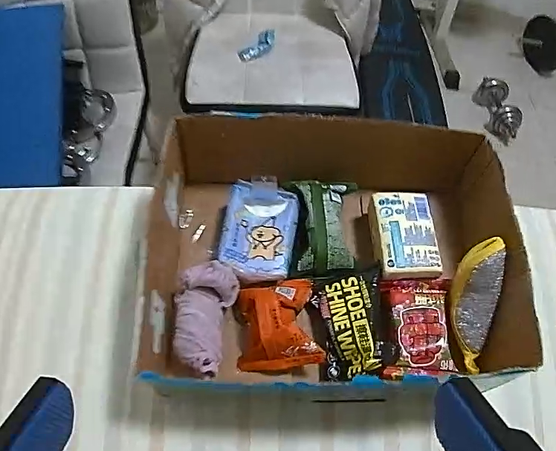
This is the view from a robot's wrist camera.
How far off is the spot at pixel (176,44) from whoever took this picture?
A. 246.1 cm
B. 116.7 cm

B. 116.7 cm

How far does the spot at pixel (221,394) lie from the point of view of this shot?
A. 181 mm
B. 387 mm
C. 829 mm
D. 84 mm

B. 387 mm

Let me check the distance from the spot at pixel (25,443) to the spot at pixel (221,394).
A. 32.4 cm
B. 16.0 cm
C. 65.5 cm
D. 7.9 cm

A. 32.4 cm

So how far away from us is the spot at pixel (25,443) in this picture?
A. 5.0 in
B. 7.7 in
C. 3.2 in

C. 3.2 in

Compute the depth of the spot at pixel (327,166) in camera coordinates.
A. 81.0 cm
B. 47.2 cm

B. 47.2 cm

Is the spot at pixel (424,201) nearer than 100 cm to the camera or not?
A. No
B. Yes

B. Yes

